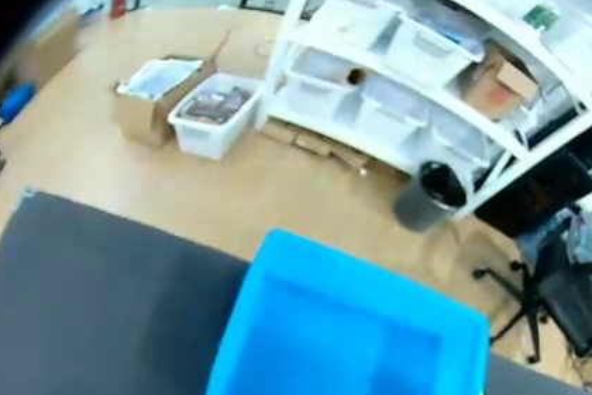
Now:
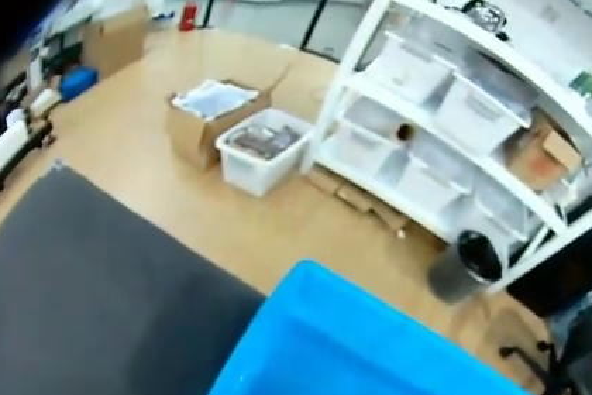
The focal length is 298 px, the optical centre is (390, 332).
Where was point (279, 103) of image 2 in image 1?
[225, 67]
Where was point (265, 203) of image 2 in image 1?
[225, 165]
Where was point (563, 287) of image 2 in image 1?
[529, 207]
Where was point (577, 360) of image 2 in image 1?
[548, 279]
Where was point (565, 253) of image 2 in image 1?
[529, 176]
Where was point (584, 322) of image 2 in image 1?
[553, 241]
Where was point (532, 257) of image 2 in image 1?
[495, 182]
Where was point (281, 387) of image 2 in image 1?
[273, 335]
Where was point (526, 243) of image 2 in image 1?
[489, 169]
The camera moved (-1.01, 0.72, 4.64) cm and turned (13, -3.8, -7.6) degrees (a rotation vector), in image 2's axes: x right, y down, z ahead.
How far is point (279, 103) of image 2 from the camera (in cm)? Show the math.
In image 1: (225, 67)
Lens distortion: too large to triangulate
Estimated depth: about 140.1 cm
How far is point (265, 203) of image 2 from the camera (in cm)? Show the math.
In image 1: (225, 165)
Lens distortion: too large to triangulate
Estimated depth: about 111.7 cm
